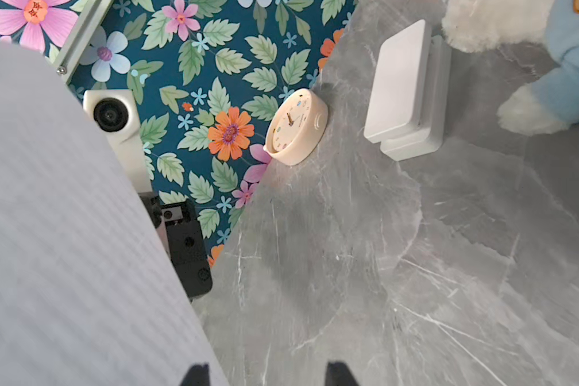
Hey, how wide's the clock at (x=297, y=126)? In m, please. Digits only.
0.115
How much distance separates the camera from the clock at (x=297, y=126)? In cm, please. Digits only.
64.4
